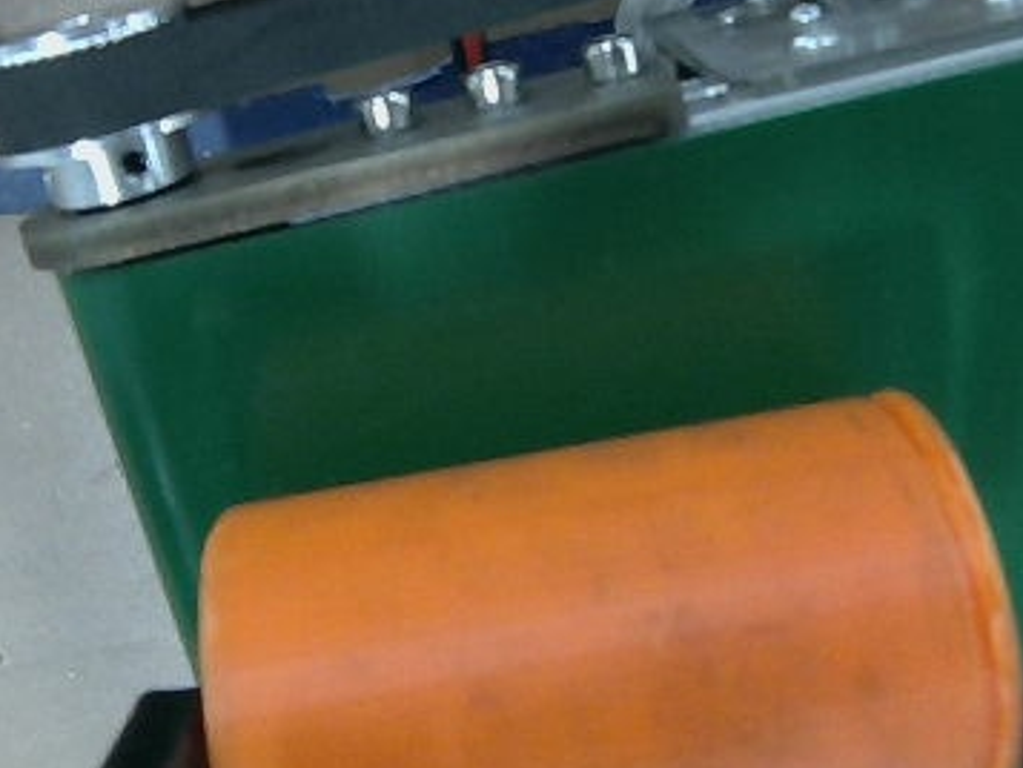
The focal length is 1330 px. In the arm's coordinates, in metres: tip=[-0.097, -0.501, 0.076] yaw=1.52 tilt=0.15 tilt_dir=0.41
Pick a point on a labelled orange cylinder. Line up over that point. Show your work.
Labelled orange cylinder: at (606, 657)
Where the gripper would land: (606, 710)
Error right in the picture ≈ -0.003 m
Error up in the picture ≈ 0.019 m
Picture right, in the arm's axes = (cos(yaw), sin(yaw)) = (cos(1.52), sin(1.52)) = (0.051, 0.999)
Picture up, in the arm's axes = (-sin(yaw), cos(yaw)) = (-0.999, 0.051)
Move = error right × picture right + error up × picture up = -0.003 × (0.051, 0.999) + 0.019 × (-0.999, 0.051) = (-0.019, -0.002) m
New position = tip + move = (-0.097, -0.501) + (-0.019, -0.002) = (-0.116, -0.503) m
Distance to move = √((-0.019)² + (-0.002)²) = 0.019 m
Lined up to begin with (within 0.02 m)? 0.019 < 0.02, so yes
